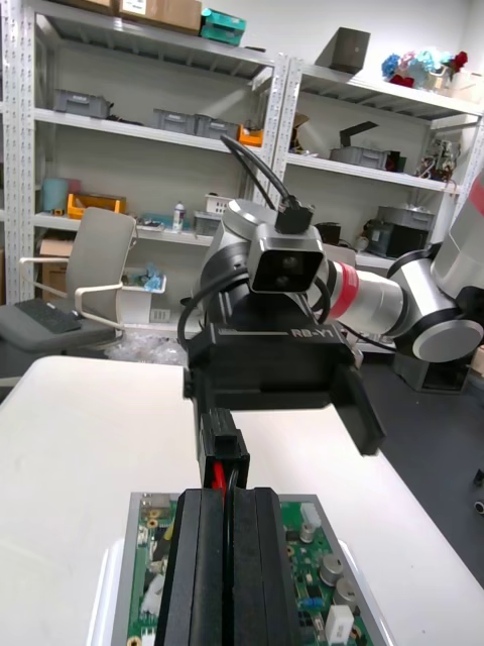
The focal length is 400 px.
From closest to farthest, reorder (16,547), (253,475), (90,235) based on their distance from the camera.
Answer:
(16,547), (253,475), (90,235)

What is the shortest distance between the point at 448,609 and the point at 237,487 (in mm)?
550

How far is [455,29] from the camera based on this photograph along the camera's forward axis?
2812 millimetres

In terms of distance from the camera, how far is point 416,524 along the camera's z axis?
0.610m

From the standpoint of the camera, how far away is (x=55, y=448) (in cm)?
64.9

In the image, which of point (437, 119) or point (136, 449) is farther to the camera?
point (437, 119)

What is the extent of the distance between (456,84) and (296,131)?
1111mm

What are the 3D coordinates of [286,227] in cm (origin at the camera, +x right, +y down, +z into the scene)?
(2.9, -5.6, 23.7)

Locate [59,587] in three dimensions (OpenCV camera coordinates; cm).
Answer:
(-19.8, 29.5, 43.3)

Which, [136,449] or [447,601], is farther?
[136,449]

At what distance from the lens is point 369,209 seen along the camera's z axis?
10.612ft

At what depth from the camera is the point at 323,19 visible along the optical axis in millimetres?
2663

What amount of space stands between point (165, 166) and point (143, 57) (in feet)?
2.303

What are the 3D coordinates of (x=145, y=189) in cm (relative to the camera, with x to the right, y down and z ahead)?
(-67.8, -96.6, 288.1)

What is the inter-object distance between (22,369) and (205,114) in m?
2.096

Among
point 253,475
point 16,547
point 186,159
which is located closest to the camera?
point 16,547

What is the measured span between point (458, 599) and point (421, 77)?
304.1cm

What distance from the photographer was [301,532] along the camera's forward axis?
358 mm

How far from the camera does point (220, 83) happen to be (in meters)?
2.758

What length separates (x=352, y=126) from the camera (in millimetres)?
2986

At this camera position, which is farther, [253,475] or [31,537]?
[253,475]

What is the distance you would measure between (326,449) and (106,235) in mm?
1585

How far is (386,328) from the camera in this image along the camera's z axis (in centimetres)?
46.3
